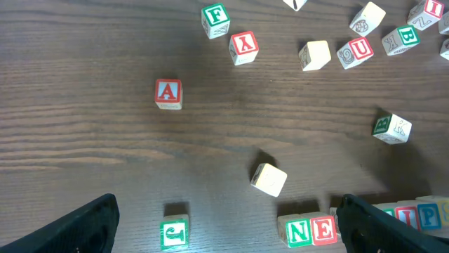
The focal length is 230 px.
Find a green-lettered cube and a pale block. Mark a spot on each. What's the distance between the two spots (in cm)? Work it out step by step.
Green-lettered cube: pixel (175, 223), depth: about 24.9 cm
Pale block: pixel (316, 57), depth: about 30.7 cm
Difference in the image plane: about 26.7 cm
Depth difference = 30.7 - 24.9 = 5.8 cm
Total distance = sqrt(difference in the image plane^2 + depth difference^2) = sqrt(26.7^2 + 5.8^2) = 27.3 cm
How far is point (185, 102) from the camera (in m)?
0.308
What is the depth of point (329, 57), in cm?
30.9
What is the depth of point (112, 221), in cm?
9.2
